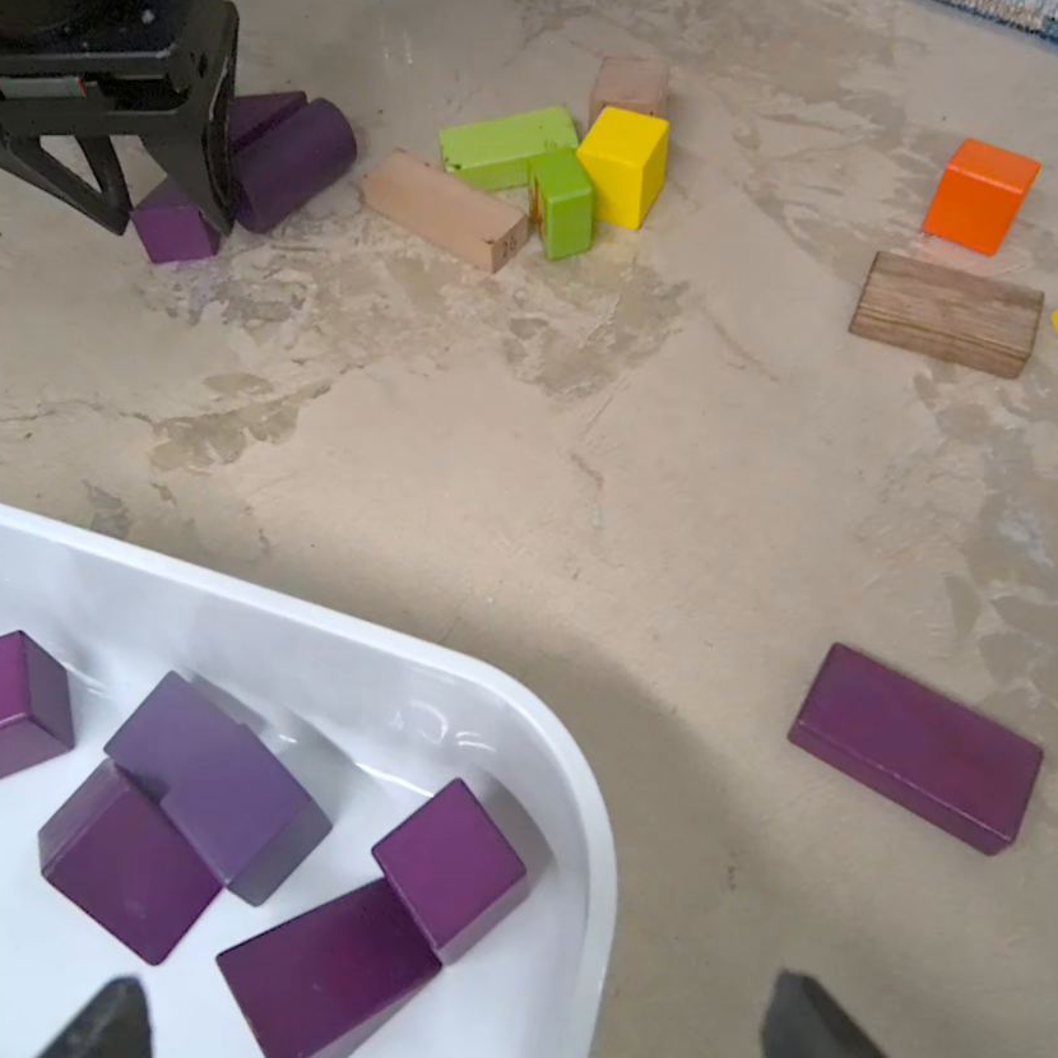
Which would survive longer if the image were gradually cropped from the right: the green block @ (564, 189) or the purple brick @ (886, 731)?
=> the green block
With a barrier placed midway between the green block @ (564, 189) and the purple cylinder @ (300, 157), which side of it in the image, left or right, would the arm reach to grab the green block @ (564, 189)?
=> right
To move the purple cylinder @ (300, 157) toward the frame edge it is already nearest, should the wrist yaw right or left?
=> right
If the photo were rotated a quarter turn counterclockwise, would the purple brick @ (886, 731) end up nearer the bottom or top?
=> top
